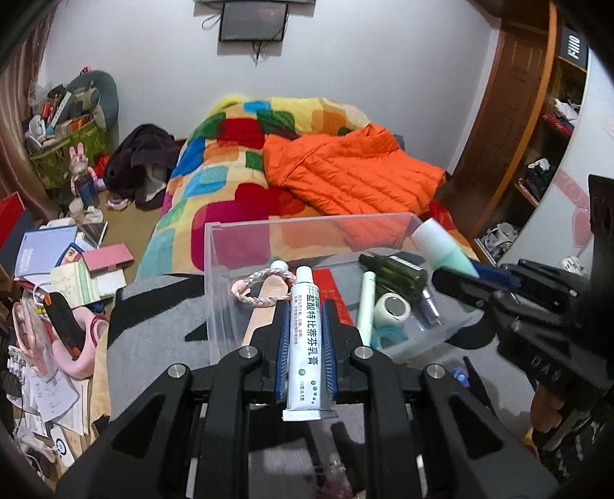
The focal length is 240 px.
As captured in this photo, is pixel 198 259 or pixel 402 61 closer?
pixel 198 259

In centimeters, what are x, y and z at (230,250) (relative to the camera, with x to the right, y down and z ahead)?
(-8.0, 0.2, 23.6)

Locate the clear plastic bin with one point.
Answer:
(307,225)

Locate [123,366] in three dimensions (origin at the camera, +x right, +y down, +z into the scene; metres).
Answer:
(-0.181, 0.117, 0.156)

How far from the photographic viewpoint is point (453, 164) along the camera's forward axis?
208.8cm

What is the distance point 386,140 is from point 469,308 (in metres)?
0.645

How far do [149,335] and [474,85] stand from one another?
106.60 inches

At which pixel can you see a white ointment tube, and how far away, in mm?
(306,338), 94 mm

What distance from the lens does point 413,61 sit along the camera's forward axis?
1.270 m

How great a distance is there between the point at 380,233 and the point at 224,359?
0.259 meters

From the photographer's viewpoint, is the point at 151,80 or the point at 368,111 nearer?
the point at 151,80

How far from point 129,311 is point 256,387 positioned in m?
0.222

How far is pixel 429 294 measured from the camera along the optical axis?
25.6 centimetres

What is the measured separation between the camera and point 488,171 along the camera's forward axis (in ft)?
5.343

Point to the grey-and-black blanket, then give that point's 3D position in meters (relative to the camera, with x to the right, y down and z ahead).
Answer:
(154, 326), at (-0.157, 0.081, 0.195)

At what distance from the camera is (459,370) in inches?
7.63

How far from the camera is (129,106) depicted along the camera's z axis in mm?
1054

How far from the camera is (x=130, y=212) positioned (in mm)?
682

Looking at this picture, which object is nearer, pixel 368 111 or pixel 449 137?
pixel 368 111

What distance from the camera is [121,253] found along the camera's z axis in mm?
514
